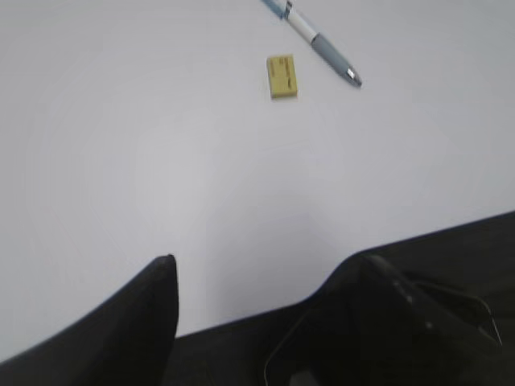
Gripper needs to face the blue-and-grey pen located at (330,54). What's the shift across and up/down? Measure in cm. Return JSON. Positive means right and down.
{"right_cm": 5.6, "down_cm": -5.1}
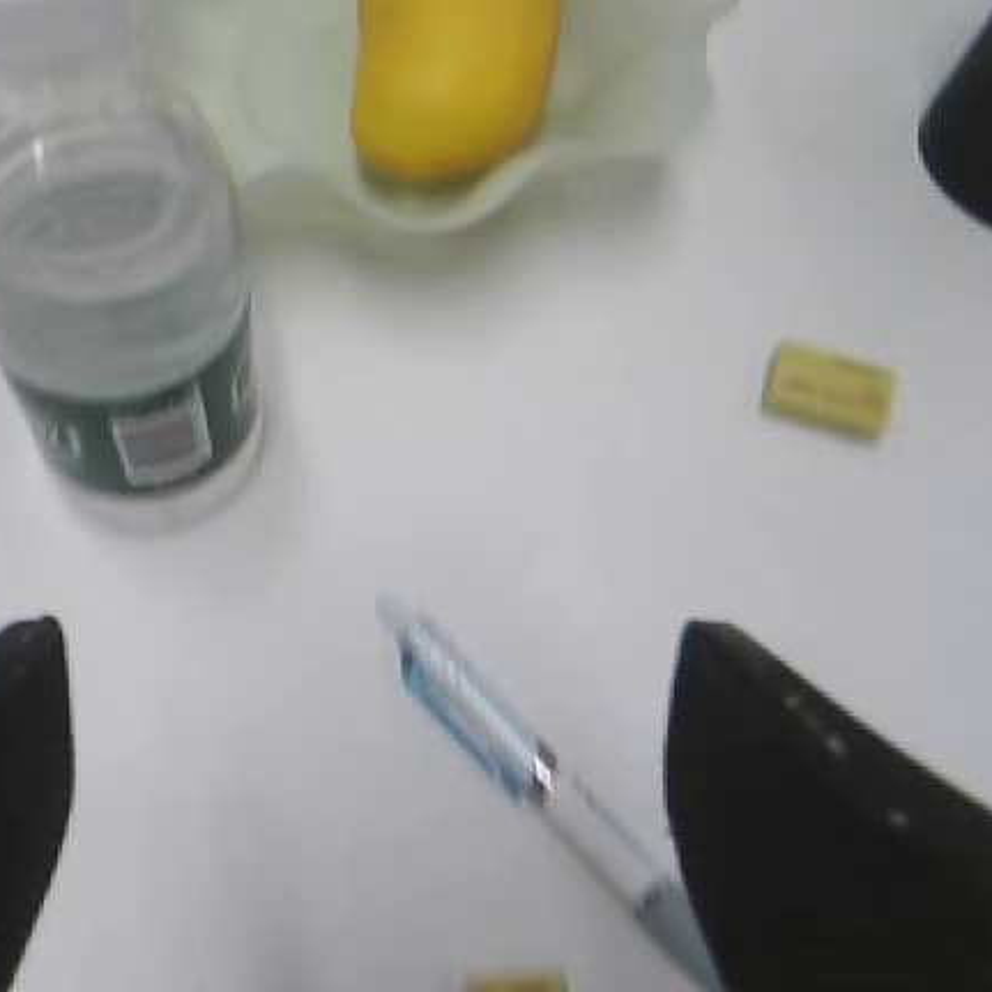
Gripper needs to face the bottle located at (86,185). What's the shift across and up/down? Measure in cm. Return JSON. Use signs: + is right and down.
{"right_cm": -4.9, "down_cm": -3.5}
